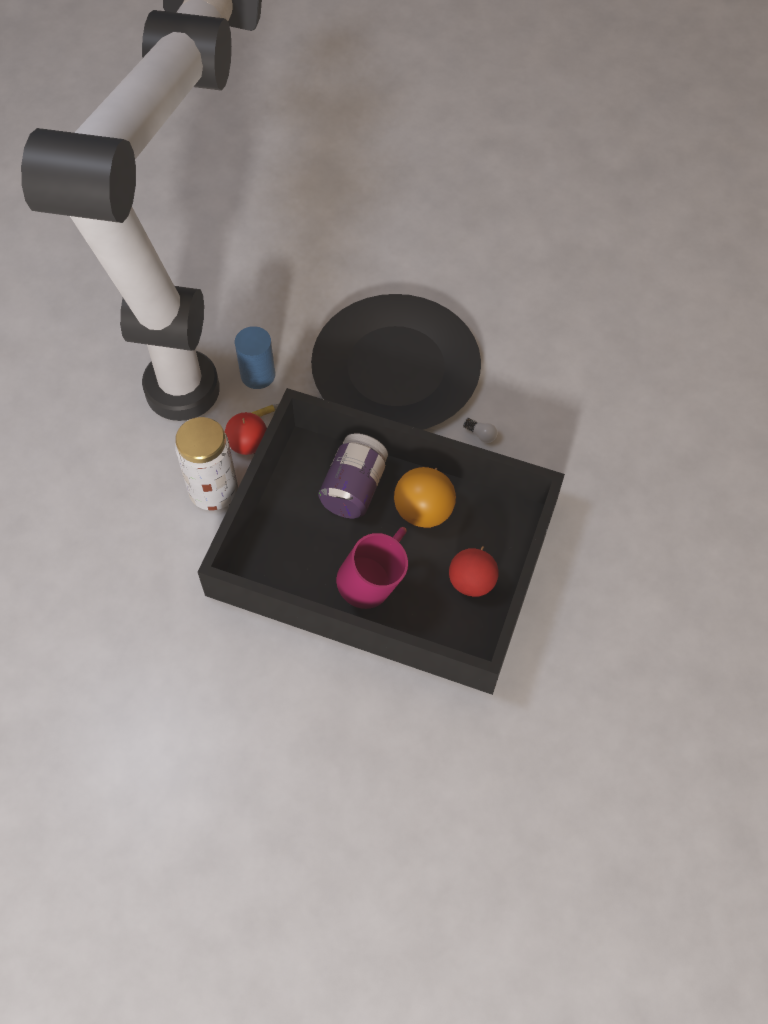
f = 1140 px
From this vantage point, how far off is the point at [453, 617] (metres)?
The estimated depth of the point at [453, 617] from the camera is 1.50 m.
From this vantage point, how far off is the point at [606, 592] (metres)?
The estimated depth of the point at [606, 592] from the camera is 1.52 m.
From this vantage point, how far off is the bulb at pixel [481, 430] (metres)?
The estimated depth of the bulb at pixel [481, 430] from the camera is 1.61 m.
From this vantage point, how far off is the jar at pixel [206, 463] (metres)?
The estimated depth of the jar at pixel [206, 463] from the camera is 1.47 m.
